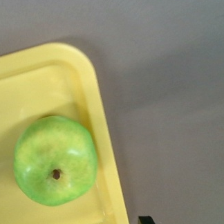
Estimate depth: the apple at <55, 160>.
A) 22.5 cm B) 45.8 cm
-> A
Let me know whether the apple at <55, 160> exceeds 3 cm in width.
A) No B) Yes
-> B
